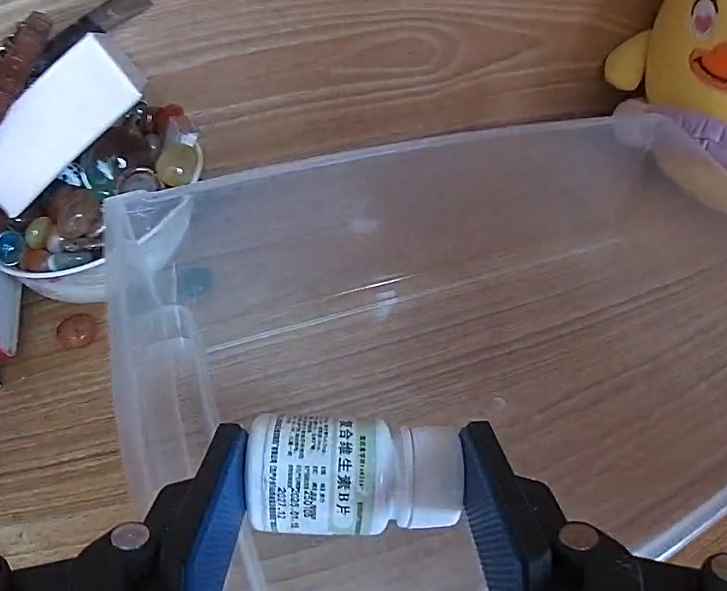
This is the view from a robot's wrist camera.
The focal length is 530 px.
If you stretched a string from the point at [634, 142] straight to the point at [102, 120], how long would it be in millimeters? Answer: Roughly 238 millimeters.
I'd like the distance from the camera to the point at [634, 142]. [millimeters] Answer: Roughly 227 millimeters.
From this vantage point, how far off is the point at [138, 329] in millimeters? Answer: Roughly 141 millimeters.
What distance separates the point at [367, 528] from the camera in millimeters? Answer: Roughly 108 millimeters.
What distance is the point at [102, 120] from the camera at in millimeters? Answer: Roughly 170 millimeters.
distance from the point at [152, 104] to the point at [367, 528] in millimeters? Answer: Roughly 229 millimeters.
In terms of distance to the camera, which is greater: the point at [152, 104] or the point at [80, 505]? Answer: The point at [152, 104].
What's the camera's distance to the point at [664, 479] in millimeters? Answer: Roughly 180 millimeters.
